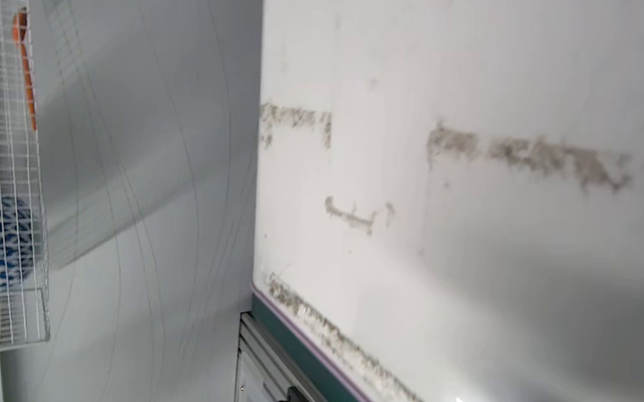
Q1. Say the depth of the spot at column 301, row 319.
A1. 17.3 cm.

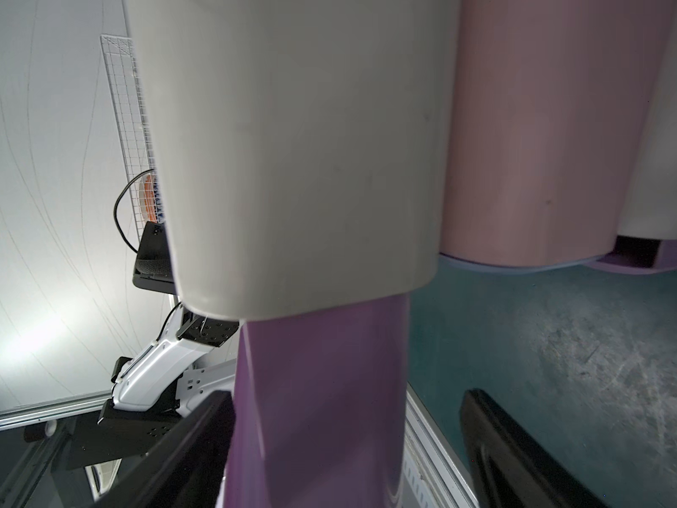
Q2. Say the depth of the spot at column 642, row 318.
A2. 16.4 cm.

